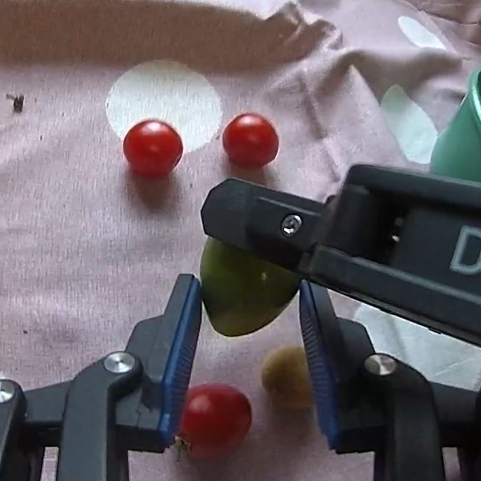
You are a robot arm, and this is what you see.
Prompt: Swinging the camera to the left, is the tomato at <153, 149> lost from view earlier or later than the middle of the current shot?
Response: later

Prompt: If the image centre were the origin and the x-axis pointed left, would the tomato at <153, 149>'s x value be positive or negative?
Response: positive

